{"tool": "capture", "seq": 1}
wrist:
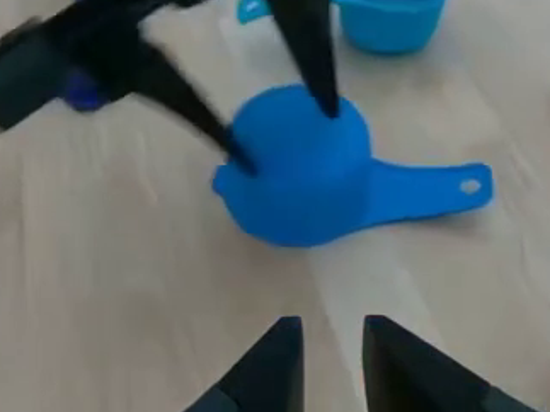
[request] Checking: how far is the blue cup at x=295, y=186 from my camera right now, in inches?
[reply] Roughly 9.7 inches
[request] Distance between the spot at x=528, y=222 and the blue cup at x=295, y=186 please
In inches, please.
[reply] Roughly 5.2 inches
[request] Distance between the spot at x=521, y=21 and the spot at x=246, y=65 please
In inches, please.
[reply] Roughly 7.6 inches
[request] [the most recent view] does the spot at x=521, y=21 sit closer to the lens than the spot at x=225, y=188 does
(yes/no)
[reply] No
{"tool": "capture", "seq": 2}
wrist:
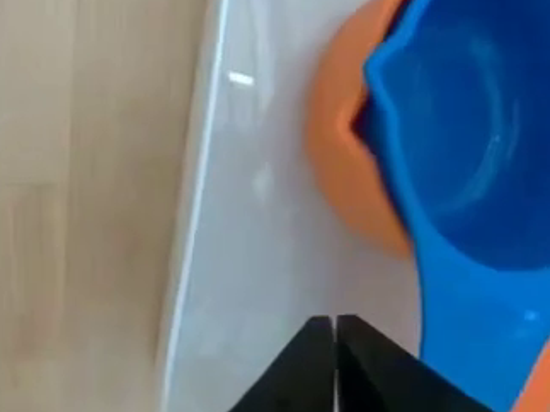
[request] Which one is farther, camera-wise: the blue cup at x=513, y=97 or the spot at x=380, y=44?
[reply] The blue cup at x=513, y=97
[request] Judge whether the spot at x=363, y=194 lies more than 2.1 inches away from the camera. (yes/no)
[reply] Yes
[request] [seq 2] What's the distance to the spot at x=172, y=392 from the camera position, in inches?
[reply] Roughly 6.8 inches
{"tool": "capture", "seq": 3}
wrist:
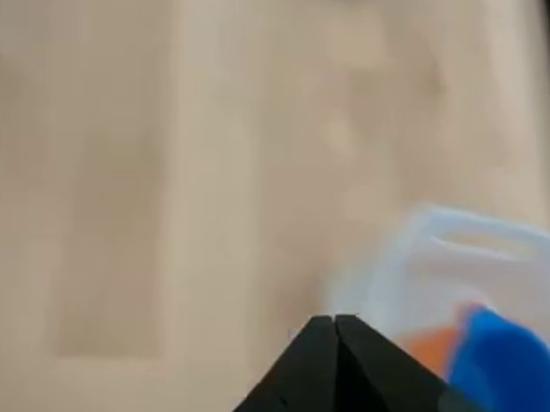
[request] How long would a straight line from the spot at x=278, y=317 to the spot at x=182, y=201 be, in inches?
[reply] Roughly 3.0 inches
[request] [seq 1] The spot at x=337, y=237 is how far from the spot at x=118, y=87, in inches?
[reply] Roughly 5.3 inches
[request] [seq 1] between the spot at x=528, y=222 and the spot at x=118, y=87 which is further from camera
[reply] The spot at x=528, y=222
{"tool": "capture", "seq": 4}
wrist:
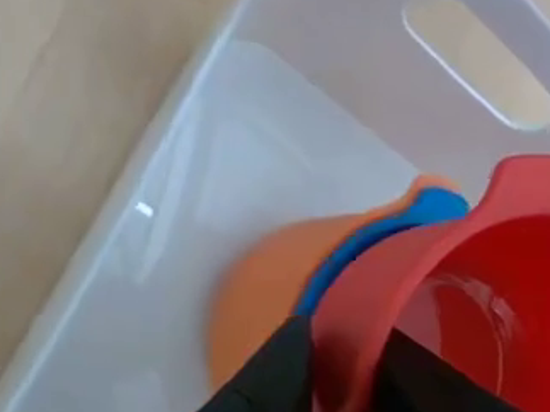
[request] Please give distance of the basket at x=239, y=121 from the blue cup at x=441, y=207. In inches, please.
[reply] Roughly 3.0 inches
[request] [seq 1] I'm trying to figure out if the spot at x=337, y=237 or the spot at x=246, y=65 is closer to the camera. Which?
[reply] The spot at x=337, y=237
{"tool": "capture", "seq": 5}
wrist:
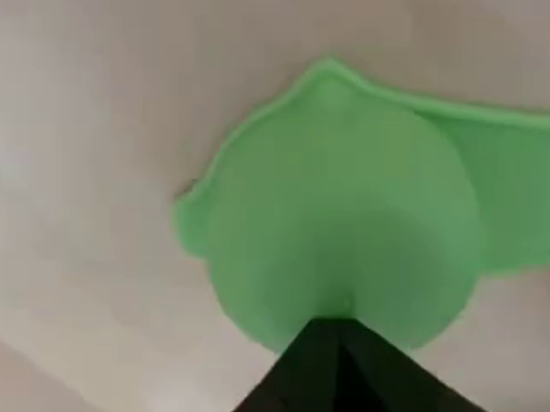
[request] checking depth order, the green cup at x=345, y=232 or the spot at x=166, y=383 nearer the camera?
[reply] The green cup at x=345, y=232
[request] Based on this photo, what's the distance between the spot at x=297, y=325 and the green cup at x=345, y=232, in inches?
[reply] Roughly 0.9 inches
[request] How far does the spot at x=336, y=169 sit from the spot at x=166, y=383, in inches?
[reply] Roughly 3.4 inches
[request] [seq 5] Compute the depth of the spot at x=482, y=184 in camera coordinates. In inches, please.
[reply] Roughly 4.5 inches
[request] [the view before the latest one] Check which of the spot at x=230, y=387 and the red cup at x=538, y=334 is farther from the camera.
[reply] The red cup at x=538, y=334
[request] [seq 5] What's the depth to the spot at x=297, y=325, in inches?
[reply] Roughly 4.4 inches
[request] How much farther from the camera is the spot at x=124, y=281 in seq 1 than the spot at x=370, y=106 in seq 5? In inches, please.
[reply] 6.7 inches
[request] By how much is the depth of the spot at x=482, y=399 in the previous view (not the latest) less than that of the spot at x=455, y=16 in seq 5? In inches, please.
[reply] 0.9 inches
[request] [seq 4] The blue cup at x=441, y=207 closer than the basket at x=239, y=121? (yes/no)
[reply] Yes
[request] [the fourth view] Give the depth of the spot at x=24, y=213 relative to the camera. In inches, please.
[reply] Roughly 6.0 inches
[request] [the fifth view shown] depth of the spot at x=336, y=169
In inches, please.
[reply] Roughly 4.1 inches
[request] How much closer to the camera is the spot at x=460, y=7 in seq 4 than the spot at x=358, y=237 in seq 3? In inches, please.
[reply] 3.3 inches
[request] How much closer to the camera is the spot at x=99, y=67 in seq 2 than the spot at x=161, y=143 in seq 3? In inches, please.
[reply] 4.9 inches
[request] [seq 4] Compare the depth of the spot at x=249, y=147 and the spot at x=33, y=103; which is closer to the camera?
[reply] The spot at x=33, y=103
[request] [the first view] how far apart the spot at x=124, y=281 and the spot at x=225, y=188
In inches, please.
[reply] Roughly 2.7 inches
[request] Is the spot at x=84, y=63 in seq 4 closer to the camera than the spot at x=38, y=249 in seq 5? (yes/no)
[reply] No
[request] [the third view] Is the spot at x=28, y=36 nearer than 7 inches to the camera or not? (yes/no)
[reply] No
